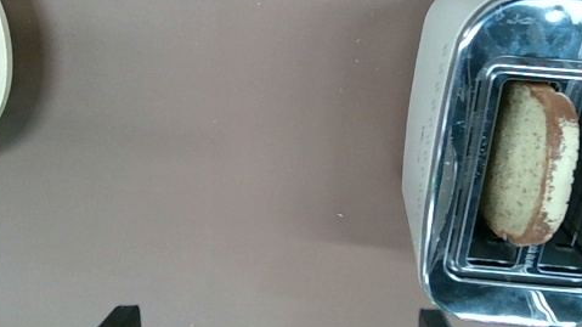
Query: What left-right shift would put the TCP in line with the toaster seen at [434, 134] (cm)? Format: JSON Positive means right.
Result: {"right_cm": 9.3}
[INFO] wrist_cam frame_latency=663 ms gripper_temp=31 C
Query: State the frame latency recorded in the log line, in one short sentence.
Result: The frame latency was 663 ms.
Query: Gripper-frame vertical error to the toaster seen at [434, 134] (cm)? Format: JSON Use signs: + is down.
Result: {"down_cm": -5.0}
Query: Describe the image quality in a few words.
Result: Slightly grainy and soft, but clear enough
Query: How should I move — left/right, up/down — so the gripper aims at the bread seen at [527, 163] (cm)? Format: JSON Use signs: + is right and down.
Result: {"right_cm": 14.5, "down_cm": -3.5}
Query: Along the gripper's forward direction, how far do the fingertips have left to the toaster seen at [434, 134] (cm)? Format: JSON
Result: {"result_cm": 16.3}
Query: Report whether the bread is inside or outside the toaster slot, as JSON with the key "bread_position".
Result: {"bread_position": "partly inside the slot, sticking out"}
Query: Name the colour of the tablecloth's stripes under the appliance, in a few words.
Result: There are no stripes; the surface is plain greyish-brown.
